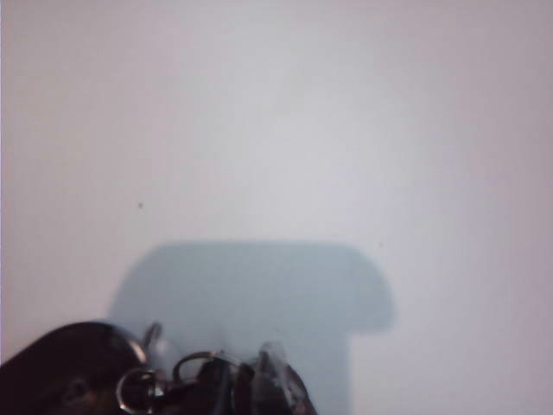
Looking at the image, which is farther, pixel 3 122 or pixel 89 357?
pixel 3 122

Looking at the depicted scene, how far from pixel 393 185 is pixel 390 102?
34 mm

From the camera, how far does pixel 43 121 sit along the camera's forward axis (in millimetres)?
129

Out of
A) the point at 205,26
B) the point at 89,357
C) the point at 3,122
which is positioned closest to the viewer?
the point at 89,357

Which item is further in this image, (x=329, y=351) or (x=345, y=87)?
(x=345, y=87)

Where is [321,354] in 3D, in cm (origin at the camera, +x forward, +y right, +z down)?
(11.8, 1.2, 4.4)

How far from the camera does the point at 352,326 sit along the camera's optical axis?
0.122 meters

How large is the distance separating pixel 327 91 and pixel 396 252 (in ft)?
0.211

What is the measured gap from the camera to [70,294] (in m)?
0.114

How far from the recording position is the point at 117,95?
0.136m

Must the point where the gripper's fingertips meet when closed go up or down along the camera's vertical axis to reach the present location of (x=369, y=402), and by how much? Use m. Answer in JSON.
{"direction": "down", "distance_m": 0.020}

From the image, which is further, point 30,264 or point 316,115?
point 316,115

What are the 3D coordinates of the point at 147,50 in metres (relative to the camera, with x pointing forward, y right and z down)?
(0.143, -0.049, -0.056)

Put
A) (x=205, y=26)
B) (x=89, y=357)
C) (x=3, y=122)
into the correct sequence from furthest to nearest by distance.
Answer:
(x=205, y=26) > (x=3, y=122) > (x=89, y=357)

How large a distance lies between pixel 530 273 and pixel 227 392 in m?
0.107

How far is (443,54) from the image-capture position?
0.161 metres

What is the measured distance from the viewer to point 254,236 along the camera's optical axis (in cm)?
12.6

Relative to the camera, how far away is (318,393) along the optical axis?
0.375 feet

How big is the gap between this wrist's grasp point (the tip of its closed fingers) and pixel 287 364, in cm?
2.4

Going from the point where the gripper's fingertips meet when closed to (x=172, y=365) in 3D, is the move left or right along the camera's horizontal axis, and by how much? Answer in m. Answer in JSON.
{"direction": "left", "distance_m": 0.021}

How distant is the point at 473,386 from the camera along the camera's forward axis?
12.1 cm

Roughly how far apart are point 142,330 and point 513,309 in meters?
0.118

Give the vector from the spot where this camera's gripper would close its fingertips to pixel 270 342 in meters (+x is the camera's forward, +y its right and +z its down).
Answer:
(0.021, 0.006, 0.003)

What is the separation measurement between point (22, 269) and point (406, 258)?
118 millimetres

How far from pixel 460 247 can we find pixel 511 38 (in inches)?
3.93

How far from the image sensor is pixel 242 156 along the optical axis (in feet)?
0.442

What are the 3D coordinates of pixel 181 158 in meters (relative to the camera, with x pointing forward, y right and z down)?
(0.132, -0.033, -0.016)
